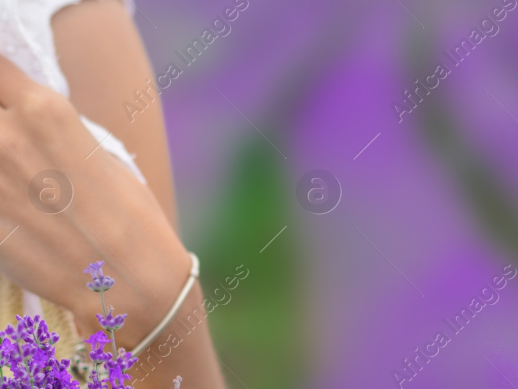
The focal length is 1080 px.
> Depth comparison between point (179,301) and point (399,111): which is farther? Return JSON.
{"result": "point (399,111)"}
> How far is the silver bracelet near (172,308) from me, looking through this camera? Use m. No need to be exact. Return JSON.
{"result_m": 0.52}
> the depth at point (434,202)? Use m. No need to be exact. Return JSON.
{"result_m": 0.77}
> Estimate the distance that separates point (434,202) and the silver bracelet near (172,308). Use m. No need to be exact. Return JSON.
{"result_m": 0.32}
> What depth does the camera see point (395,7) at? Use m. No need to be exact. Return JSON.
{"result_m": 0.78}
